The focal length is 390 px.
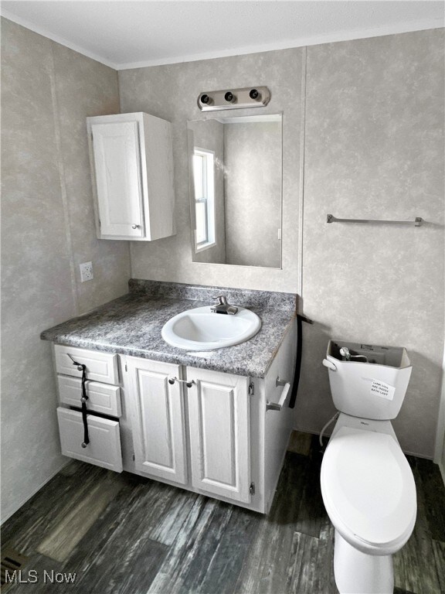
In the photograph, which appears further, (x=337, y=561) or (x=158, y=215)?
(x=158, y=215)

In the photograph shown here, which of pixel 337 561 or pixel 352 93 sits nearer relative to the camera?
pixel 337 561

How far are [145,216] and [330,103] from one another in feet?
3.52

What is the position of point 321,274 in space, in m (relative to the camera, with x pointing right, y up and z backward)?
(0.53, 0.12, -2.07)

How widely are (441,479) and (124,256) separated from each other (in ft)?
7.08

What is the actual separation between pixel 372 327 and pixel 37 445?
5.92ft

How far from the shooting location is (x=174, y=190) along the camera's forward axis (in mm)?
2277

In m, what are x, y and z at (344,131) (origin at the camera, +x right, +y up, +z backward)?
(0.59, 0.81, -1.88)

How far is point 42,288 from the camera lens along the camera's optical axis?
186 cm

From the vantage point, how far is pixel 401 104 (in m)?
1.77

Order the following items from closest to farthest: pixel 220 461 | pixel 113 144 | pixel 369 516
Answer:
1. pixel 369 516
2. pixel 220 461
3. pixel 113 144

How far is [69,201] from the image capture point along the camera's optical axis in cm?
198

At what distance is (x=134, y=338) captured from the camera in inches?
71.3

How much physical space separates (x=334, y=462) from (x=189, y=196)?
61.9 inches

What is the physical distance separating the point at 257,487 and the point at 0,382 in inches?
48.0

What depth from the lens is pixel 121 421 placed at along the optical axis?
6.12ft

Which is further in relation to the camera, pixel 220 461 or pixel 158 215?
pixel 158 215

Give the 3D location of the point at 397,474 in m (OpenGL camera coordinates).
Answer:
(0.66, -0.67, -1.46)

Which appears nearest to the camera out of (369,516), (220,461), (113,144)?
(369,516)

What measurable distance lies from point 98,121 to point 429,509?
2.49 m

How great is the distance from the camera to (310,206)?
6.63 ft

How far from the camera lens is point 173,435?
68.9 inches

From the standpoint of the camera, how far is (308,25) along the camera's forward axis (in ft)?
5.65
